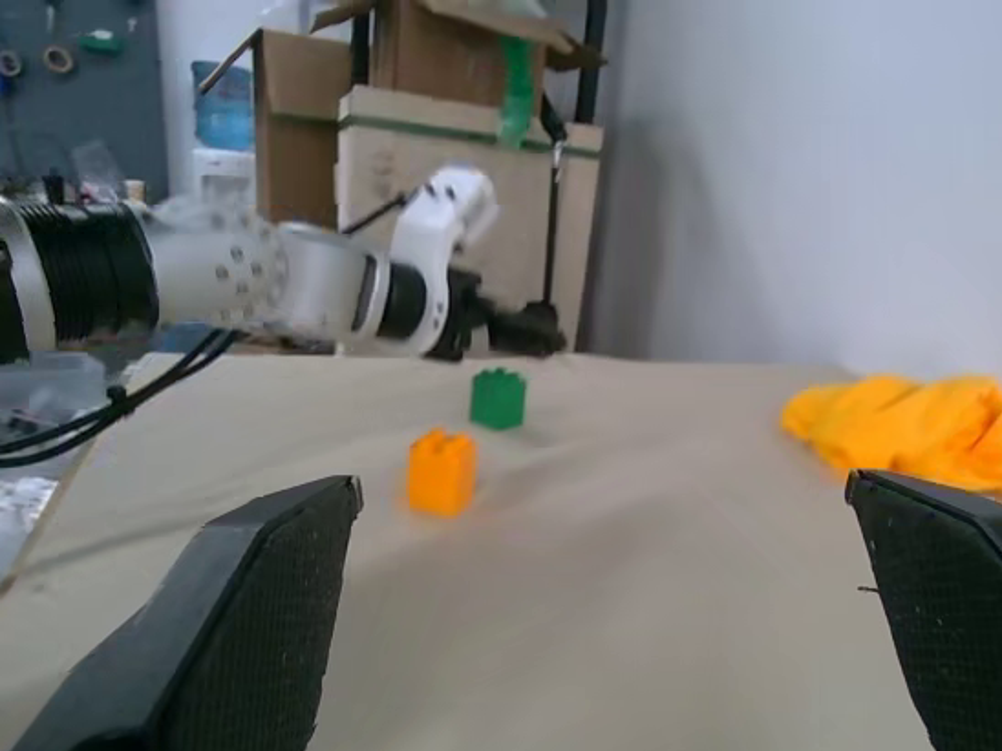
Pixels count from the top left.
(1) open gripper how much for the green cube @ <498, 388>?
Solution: around 1.5 in
